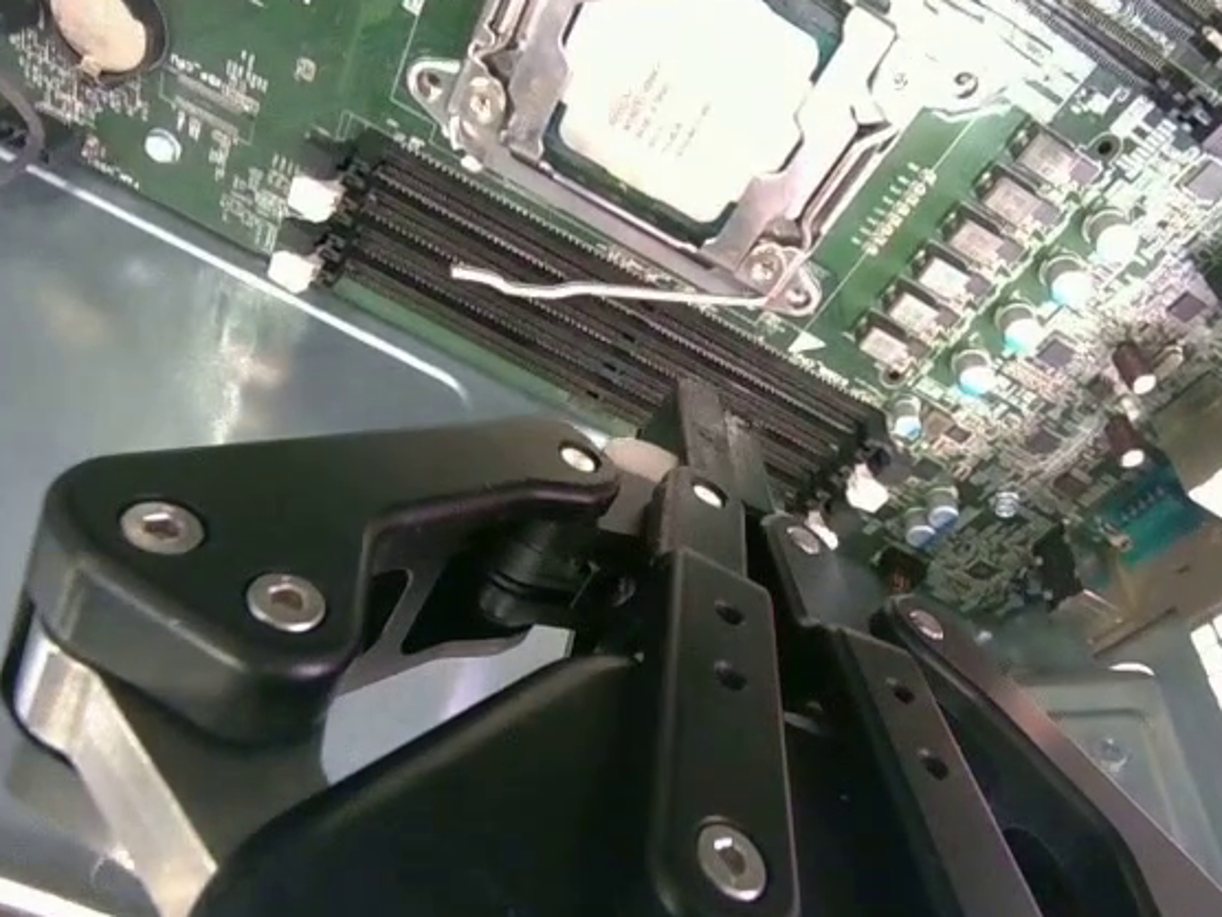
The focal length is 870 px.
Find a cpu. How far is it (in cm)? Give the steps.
Pixel: (656, 82)
Endpoints: (581, 18), (786, 154)
Apparent span = sqrt((786 - 581)^2 + (154 - 18)^2) = 246 px
Real span ≈ 4.9 cm
Distance from the camera = focal length * real span / apparent span = 870 * 4.9 / 246 = 17.3 cm
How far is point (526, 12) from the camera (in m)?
0.169
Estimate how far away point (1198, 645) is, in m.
0.204
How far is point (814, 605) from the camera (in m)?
0.109
